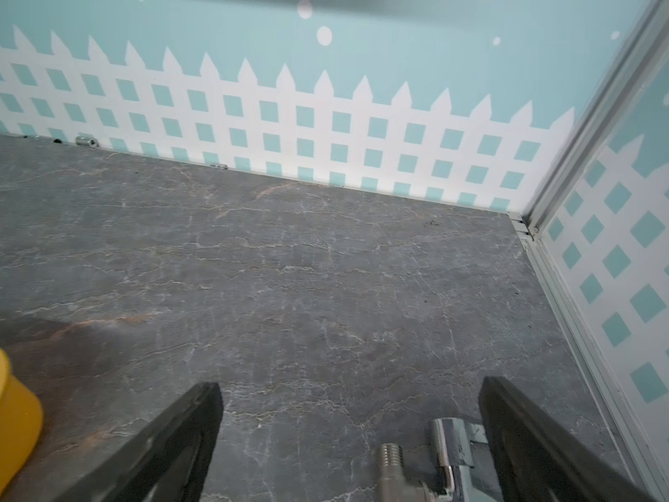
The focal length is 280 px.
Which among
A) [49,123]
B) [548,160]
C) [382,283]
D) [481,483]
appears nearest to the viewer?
[481,483]

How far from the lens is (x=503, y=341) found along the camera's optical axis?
0.302 m

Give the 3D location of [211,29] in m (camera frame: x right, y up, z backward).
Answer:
(-0.180, 0.305, -0.416)

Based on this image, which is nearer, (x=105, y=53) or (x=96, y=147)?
(x=105, y=53)

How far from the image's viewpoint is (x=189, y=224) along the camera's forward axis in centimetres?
40.3

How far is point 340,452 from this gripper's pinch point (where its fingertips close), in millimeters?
166

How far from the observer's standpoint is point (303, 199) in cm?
45.8

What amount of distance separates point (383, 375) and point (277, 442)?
10.6 cm

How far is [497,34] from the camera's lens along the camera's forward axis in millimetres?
361

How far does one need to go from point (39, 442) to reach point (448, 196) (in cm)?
57.3

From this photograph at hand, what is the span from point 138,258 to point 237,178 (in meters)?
0.197

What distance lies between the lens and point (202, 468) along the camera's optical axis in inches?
3.52

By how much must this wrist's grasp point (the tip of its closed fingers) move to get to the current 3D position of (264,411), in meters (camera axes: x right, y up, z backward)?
(-0.065, -0.079, -0.150)

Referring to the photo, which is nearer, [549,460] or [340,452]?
[549,460]

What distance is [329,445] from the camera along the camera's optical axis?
0.231m

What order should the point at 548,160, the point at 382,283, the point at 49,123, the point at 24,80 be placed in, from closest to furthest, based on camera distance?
the point at 382,283 → the point at 548,160 → the point at 24,80 → the point at 49,123

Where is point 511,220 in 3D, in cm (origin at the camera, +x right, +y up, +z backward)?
(31.9, 5.2, -48.4)

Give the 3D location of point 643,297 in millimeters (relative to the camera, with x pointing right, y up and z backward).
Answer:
(340, -47, -290)

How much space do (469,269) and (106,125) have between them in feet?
2.221

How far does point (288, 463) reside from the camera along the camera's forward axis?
0.222 meters

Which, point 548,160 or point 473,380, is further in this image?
point 548,160

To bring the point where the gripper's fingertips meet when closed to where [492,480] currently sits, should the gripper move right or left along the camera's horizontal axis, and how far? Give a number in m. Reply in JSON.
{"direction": "right", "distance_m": 0.118}

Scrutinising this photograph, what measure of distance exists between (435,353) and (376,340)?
0.204 ft

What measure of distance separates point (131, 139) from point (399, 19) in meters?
0.518

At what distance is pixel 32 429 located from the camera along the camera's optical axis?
0.713 ft

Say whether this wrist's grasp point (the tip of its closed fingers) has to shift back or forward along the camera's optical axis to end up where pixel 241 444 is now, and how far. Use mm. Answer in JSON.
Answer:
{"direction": "forward", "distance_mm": 133}

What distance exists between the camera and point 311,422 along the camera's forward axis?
9.51 inches
